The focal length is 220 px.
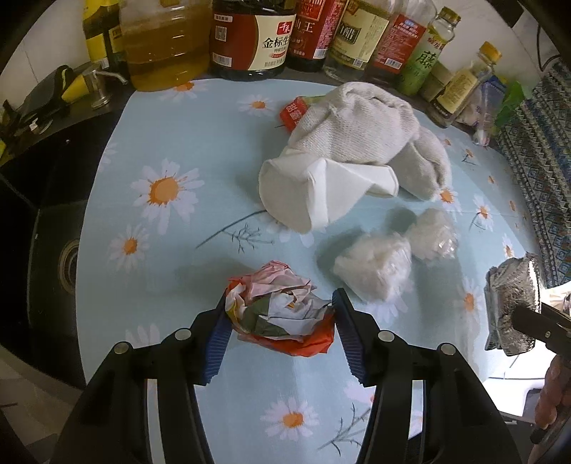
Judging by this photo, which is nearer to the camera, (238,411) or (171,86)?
(238,411)

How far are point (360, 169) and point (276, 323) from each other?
0.101m

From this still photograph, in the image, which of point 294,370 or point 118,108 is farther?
point 118,108

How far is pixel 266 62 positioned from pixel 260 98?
2.06 inches

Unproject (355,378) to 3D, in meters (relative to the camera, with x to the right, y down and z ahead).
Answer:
(0.053, 0.106, 0.138)

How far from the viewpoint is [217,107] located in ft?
0.642

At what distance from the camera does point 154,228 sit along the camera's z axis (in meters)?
0.146

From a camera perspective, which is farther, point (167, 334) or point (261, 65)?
point (261, 65)

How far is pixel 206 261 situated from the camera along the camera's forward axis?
147 mm

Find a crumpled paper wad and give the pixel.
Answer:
(281,310)

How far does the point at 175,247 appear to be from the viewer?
145 mm

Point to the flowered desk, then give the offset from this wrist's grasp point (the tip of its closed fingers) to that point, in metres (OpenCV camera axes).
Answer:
(178, 142), offset (-0.101, -0.124, 0.043)

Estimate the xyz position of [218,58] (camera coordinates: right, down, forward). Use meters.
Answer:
(-0.082, -0.216, 0.189)

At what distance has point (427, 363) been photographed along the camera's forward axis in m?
0.061

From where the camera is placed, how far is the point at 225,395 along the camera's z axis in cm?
11.9

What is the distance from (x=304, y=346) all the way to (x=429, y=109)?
406mm

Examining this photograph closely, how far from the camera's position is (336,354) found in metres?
0.142

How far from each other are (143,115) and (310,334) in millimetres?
260

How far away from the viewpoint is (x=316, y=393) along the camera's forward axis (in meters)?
0.130
